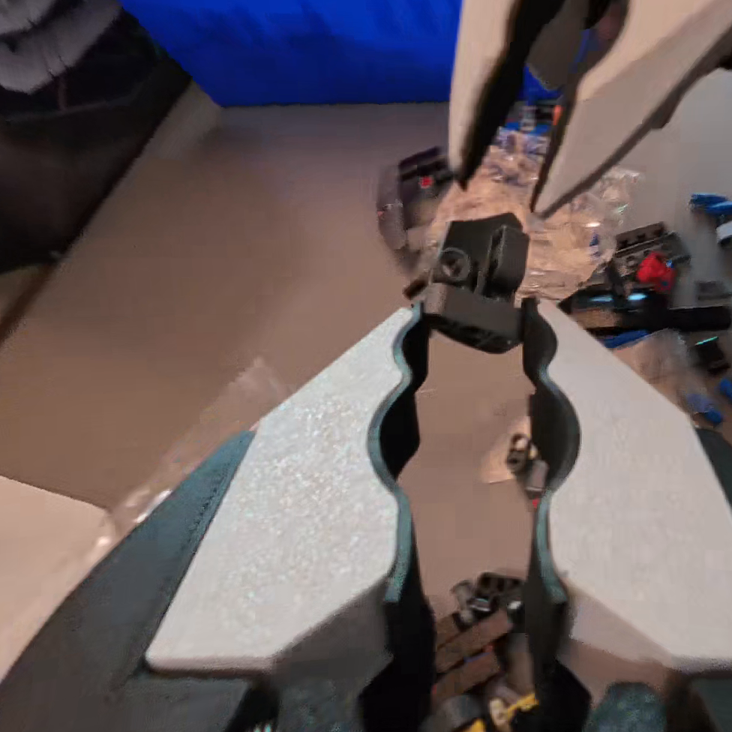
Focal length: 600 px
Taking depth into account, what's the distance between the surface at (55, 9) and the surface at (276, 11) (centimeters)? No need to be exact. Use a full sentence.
Measured point to point, the surface at (55, 9) and the surface at (276, 11) are 16 centimetres apart.
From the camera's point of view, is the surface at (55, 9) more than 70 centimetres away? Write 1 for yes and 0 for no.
0
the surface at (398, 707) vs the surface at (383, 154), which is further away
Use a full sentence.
Of the two, the surface at (398, 707) and the surface at (383, 154), the farther is the surface at (383, 154).
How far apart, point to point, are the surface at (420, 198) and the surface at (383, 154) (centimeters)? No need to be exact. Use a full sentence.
The Euclidean distance from the surface at (420, 198) to the surface at (383, 154) measures 5 centimetres.
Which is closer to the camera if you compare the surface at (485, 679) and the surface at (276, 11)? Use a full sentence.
Of the two, the surface at (485, 679) and the surface at (276, 11), the one nearest the camera is the surface at (485, 679).
